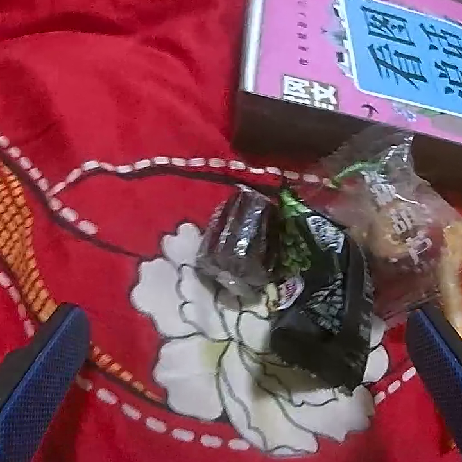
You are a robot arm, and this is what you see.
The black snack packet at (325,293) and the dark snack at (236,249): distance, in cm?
approximately 3.5 centimeters
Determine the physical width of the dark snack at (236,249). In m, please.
approximately 0.027 meters
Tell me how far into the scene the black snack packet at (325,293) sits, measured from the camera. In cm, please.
approximately 11.9 centimeters
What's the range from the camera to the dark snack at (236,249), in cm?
approximately 13.6 centimeters
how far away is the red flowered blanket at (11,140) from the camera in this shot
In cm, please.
approximately 15.4 centimeters
